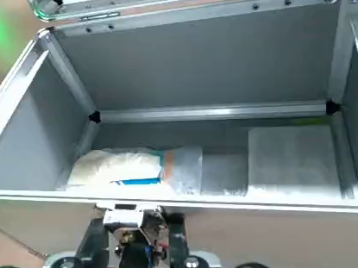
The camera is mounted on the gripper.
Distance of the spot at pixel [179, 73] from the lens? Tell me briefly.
29.3 cm from the camera.
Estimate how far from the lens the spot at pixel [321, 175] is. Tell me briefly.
Depth: 26.6 cm.
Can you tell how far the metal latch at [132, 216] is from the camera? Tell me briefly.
14.3 cm or so.
